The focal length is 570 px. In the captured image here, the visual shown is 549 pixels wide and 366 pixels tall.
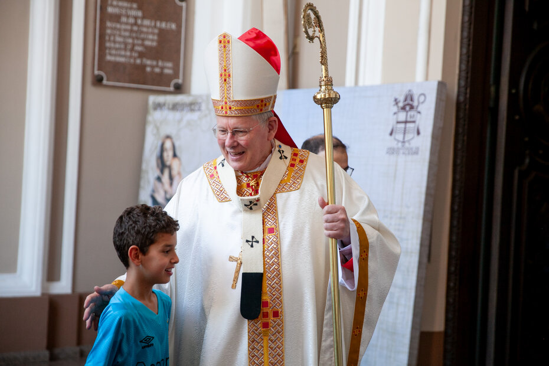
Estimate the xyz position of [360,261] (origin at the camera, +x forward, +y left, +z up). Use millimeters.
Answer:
(2303, -346, -315)

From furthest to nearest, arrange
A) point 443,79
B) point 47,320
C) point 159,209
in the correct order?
1. point 47,320
2. point 443,79
3. point 159,209

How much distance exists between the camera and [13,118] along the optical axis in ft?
14.9

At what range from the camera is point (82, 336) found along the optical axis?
4633 millimetres

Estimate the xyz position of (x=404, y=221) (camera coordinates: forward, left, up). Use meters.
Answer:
(3.35, -0.76, -0.22)

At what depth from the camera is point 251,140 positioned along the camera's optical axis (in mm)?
2393

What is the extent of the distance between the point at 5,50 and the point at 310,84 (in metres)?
2.44

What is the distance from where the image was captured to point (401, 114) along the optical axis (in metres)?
3.43

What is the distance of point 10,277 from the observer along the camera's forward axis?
14.8 ft

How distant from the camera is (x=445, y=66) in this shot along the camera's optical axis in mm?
3562

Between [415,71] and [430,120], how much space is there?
1.72ft

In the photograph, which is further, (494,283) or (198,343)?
(494,283)

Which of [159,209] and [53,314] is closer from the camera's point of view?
[159,209]

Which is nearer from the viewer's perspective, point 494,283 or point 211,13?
point 494,283

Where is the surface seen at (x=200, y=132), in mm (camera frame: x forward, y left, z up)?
(4758, 616, 420)

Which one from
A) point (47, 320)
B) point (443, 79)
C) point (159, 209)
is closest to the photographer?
point (159, 209)

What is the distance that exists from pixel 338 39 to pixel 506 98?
146 centimetres

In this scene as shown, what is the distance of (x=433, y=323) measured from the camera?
3568mm

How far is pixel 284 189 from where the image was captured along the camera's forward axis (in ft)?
8.18

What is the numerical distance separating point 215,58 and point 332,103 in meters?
0.63

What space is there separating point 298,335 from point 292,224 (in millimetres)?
457

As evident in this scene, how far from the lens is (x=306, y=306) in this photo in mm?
2355

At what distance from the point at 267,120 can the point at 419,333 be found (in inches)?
64.8
